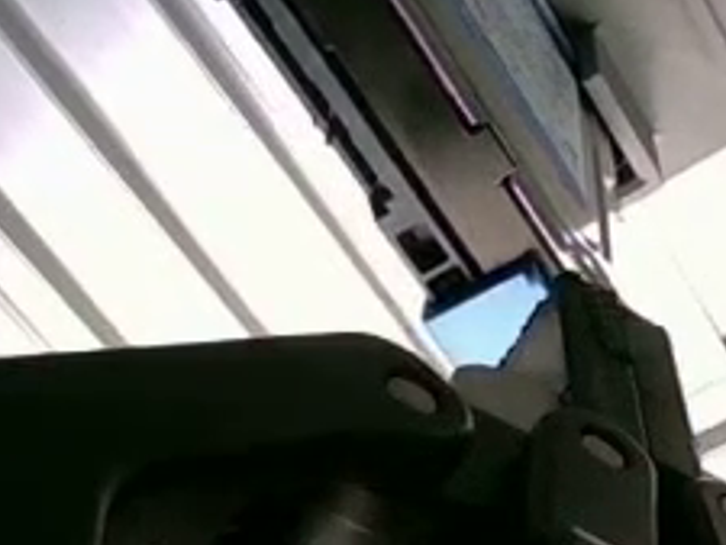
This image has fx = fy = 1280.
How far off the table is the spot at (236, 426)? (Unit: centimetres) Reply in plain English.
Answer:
It's 25.7 cm up.
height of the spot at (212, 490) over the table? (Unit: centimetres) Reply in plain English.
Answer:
Its height is 26.0 cm.
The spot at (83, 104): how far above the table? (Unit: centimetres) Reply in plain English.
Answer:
Its height is 0.0 cm.
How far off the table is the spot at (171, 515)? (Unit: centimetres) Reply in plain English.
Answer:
Its height is 26.2 cm.
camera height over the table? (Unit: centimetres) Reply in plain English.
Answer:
It's 34.1 cm up.
